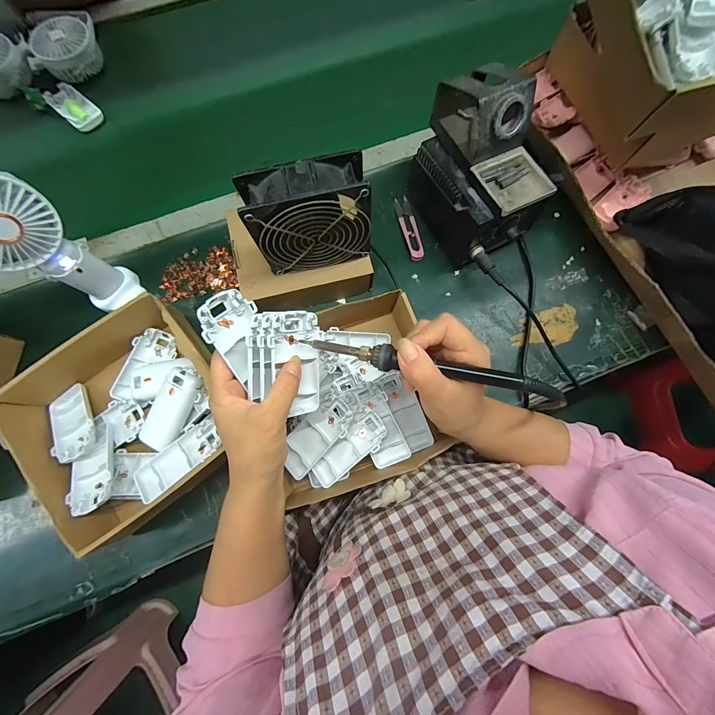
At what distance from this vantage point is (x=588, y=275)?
0.445 meters

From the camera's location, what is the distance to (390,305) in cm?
41.4

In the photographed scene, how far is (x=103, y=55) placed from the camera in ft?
1.770

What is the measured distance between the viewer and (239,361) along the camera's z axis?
29.0cm

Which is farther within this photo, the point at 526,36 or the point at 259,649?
the point at 526,36

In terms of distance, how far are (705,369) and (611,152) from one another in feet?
1.011

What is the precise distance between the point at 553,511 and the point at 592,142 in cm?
51.7

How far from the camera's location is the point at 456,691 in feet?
0.532

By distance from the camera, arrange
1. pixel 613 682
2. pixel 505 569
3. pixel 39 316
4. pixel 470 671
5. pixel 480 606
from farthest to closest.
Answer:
pixel 39 316
pixel 505 569
pixel 480 606
pixel 470 671
pixel 613 682

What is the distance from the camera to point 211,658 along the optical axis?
0.904 feet

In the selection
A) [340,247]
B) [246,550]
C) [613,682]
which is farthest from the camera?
[340,247]

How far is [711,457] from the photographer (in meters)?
0.854

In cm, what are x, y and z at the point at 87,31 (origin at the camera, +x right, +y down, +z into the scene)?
(-42.4, -51.2, 50.1)

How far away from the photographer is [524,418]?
31.6 cm

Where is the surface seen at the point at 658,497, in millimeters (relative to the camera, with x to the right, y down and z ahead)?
(195, 91, 206)

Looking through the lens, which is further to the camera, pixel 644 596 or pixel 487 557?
pixel 487 557

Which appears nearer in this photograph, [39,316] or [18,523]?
[18,523]

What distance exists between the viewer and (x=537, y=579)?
199mm

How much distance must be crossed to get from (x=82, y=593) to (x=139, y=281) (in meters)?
0.377

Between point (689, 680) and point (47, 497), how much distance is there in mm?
487

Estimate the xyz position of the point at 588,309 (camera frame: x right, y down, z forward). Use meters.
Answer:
(0.316, -0.066, 0.435)

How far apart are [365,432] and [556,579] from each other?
0.205 m

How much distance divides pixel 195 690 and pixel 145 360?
334 millimetres
